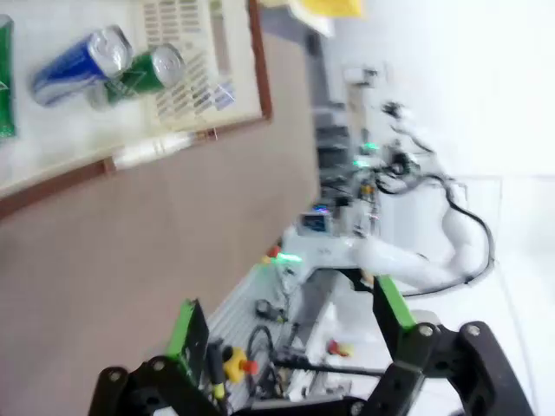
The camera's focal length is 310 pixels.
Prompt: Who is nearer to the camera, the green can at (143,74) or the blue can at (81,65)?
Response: I'd say the blue can.

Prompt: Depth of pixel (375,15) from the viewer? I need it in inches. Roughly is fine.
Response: The depth is 136 inches.

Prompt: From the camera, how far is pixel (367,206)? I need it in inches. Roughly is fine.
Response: I'd estimate 120 inches.

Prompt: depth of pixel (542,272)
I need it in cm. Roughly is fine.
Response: The camera is 306 centimeters from pixel (542,272).

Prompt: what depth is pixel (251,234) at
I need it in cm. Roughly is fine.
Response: Pixel (251,234) sits about 74 centimeters away.

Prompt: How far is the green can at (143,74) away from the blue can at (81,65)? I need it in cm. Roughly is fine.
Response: My estimate is 8 centimeters.

